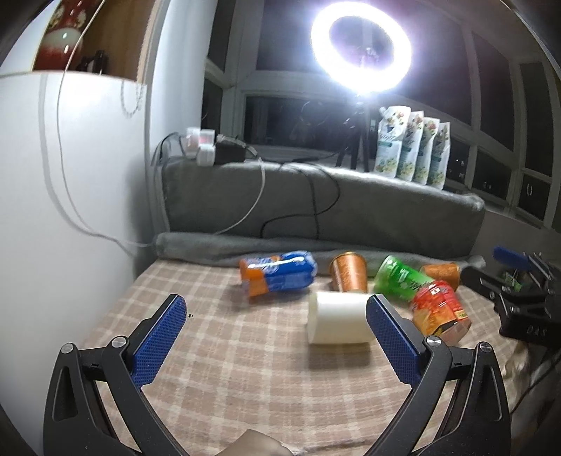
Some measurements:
Check whether the distance from the camera to pixel column 168, row 241 is below 300mm.
Answer:
no
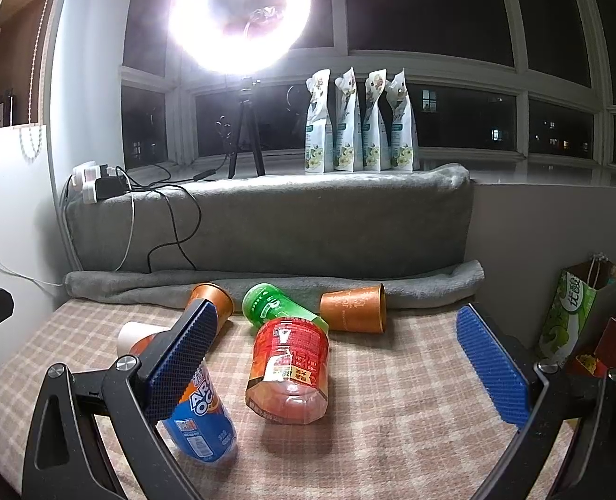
Check whether the distance from the camera to pixel column 109, row 257 is below 300mm.
Answer:
no
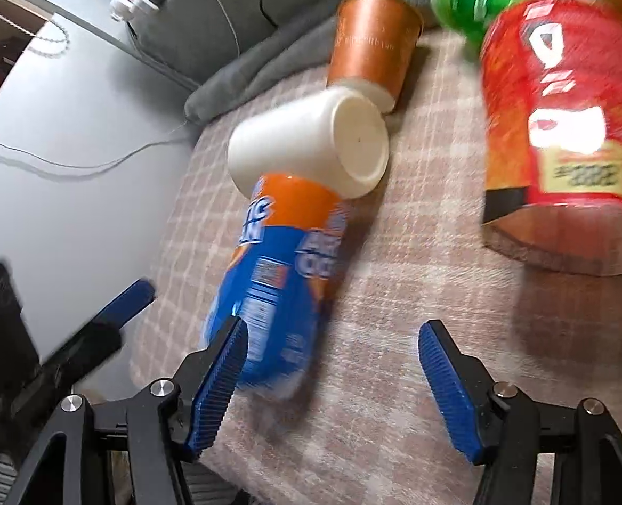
Check whether the distance from the camera to pixel column 362, row 224 is below 500mm.
Answer:
yes
